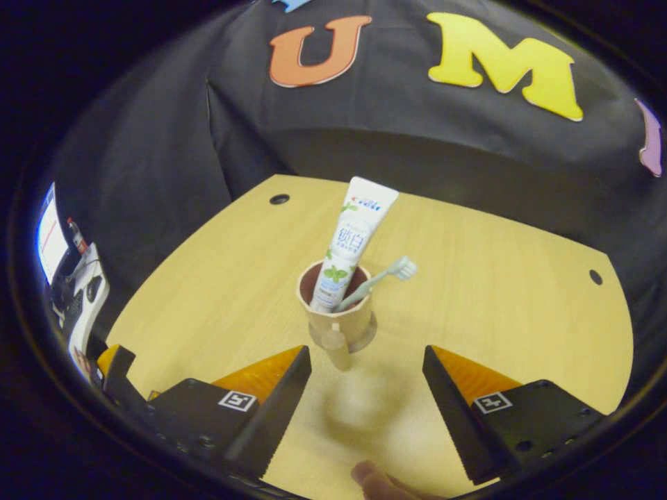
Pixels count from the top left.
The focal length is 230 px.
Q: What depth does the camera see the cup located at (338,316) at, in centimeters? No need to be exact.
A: 20 centimeters
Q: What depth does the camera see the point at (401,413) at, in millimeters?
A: 179 millimeters
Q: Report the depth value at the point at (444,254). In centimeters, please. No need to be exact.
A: 35 centimeters
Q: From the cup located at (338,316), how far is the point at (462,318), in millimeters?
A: 190 millimeters
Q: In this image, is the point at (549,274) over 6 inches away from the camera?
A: yep
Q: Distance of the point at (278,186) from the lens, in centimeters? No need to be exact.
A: 62 centimeters
